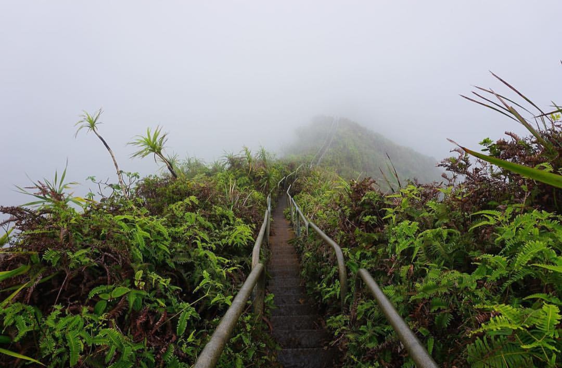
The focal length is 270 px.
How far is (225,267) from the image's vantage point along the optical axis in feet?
10.3

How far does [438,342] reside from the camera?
5.28 feet

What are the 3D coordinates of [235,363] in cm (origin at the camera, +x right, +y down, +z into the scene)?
(-34, 135, 207)

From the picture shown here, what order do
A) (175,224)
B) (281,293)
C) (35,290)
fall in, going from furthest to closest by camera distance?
(281,293)
(175,224)
(35,290)

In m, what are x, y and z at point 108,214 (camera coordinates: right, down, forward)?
(-1.56, 0.27, 2.48)

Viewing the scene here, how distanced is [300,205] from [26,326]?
8.59 metres

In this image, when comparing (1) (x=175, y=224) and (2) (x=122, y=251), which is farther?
(1) (x=175, y=224)

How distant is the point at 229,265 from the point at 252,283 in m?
1.57

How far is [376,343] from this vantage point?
2023 millimetres

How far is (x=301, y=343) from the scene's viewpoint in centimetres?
288

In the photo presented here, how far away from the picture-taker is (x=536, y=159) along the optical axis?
1.76 m

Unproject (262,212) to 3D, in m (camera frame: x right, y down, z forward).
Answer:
(-0.59, 0.92, 8.88)

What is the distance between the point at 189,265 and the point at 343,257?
5.20ft

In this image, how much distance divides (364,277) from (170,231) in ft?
6.36

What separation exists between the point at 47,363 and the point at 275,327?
2.10m

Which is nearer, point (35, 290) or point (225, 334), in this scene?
point (225, 334)

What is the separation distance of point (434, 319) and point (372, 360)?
0.70 metres

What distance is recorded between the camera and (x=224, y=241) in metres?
3.58

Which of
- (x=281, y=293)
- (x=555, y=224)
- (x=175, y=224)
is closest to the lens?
(x=555, y=224)

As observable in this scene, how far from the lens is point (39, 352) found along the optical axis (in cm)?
151

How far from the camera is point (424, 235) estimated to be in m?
2.11

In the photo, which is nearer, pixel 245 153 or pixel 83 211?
pixel 83 211

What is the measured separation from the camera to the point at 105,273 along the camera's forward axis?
6.54ft
